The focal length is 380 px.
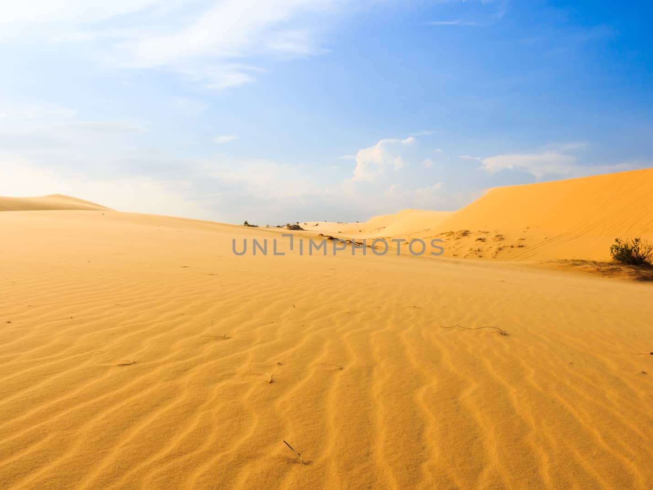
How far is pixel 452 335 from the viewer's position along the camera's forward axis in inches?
157

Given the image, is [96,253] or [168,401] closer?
[168,401]

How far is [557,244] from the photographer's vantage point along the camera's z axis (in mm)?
17890

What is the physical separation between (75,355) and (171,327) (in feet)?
2.87

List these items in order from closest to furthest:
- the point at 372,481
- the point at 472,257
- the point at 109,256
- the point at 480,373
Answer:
the point at 372,481, the point at 480,373, the point at 109,256, the point at 472,257

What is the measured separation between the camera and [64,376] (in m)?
2.56

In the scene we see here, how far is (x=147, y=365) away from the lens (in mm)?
2802

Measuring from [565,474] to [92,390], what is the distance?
2.74 m

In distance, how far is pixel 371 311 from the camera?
4.82m

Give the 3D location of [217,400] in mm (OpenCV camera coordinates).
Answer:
(-677, 974, 2380)

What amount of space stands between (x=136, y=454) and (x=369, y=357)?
1883mm

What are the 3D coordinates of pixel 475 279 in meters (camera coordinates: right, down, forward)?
(3.49, 0.81, 8.75)

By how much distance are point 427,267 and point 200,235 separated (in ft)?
27.0

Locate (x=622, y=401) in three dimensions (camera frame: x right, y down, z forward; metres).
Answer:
(2.12, 1.12, 2.65)

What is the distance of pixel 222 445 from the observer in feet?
6.47

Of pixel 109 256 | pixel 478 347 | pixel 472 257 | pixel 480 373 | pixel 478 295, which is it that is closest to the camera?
pixel 480 373

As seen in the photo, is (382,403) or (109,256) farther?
(109,256)

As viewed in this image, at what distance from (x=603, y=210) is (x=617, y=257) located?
8.71 m

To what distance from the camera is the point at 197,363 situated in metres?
2.88

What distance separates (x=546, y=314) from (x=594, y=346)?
1.40 metres

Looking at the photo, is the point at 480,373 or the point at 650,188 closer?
the point at 480,373

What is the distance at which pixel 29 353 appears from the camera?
289 cm

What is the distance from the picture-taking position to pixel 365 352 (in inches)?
131
